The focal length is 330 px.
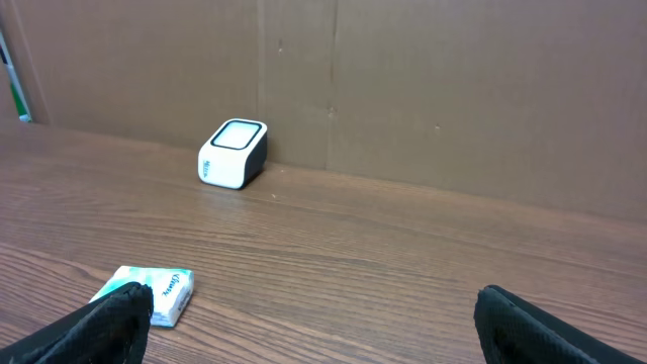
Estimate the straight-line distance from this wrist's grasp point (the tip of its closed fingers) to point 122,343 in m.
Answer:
0.05

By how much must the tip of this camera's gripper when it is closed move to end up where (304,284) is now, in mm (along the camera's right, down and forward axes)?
(-17, 80, 266)

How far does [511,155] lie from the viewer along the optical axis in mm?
545

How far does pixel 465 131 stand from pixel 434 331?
357 mm

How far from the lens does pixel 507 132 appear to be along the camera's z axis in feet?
1.75

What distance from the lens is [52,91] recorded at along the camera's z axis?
842mm

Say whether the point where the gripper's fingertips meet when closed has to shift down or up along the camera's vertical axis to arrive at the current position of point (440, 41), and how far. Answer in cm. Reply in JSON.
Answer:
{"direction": "up", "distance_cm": 25.2}

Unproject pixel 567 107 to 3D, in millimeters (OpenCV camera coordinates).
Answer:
(377, -111, 495)

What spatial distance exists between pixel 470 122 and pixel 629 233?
286 mm

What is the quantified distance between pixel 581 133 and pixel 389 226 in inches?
13.20

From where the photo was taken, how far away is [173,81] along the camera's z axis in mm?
691

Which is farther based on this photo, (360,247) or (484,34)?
(484,34)

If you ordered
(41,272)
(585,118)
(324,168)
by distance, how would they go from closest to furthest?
(41,272), (585,118), (324,168)

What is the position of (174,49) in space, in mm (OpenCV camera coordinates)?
(-296, -266, 659)

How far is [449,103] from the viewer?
543mm

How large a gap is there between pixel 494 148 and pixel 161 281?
0.53m

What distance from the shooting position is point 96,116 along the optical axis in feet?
2.68

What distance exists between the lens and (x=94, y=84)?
0.78 m

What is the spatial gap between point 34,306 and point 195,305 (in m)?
0.15

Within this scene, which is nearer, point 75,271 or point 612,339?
point 612,339

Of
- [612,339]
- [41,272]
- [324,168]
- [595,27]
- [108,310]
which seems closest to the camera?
[108,310]

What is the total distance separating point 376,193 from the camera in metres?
0.57

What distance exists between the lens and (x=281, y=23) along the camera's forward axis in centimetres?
57.1

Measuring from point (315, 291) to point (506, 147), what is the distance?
0.41 meters

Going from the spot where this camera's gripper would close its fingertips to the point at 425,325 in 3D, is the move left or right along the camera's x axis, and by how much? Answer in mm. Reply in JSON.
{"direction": "right", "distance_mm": 102}

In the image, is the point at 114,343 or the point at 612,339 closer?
the point at 114,343

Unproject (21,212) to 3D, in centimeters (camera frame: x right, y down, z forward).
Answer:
(-42.1, 4.6, 45.8)
